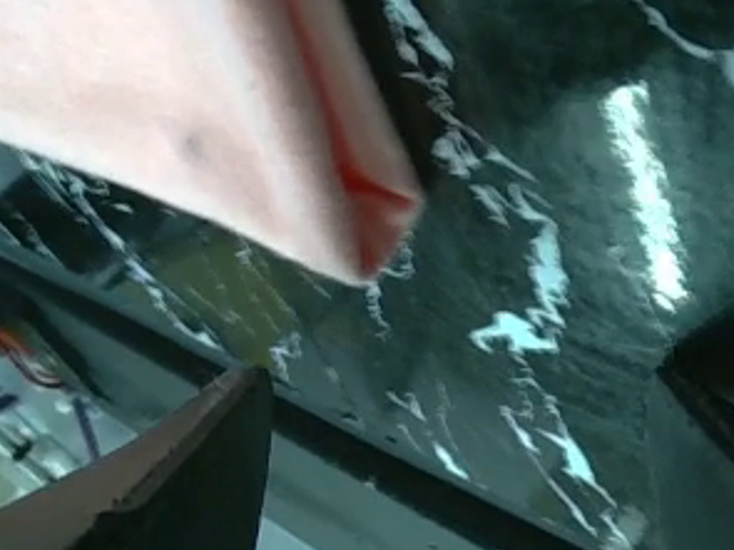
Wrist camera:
Tell me how far into the scene the spot at (38, 138) sits, measured from the camera. [cm] Format: JSON Answer: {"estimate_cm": 19.9}
Compute the depth of the spot at (376, 528) in camera coordinates. [cm] Format: JSON Answer: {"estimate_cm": 34.5}
how far the spot at (394, 297) from the spot at (200, 16)
[cm] Format: JSON Answer: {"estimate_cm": 7.7}
Is the spot at (299, 334) set back farther from the camera than the spot at (200, 16)? Format: JSON Answer: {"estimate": true}
